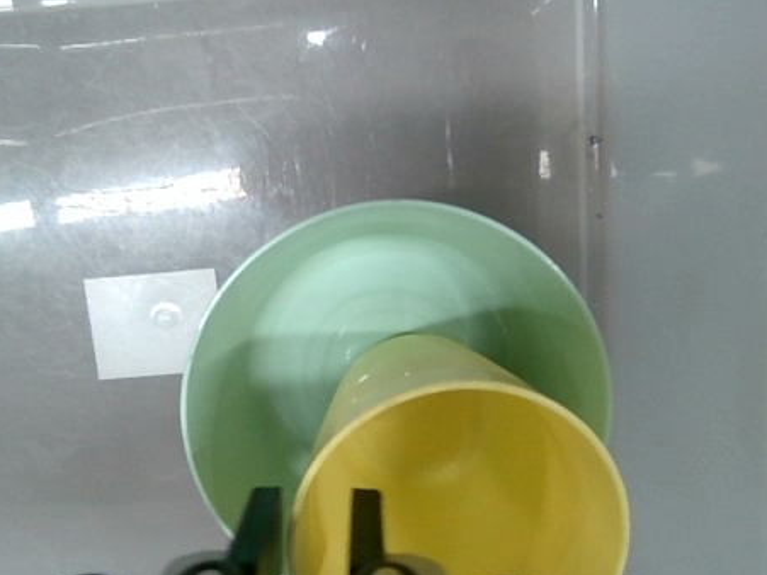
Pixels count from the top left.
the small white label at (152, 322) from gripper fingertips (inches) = 3.9
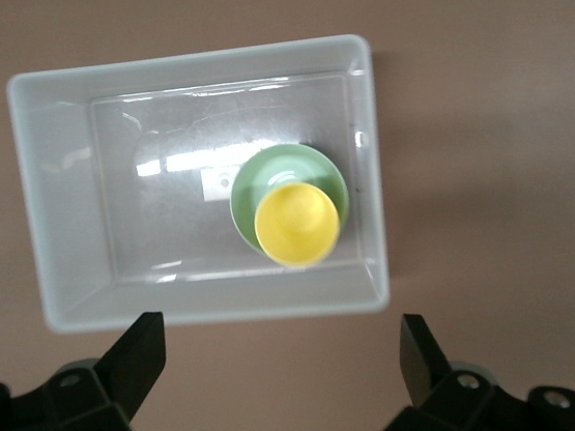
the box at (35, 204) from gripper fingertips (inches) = 12.7
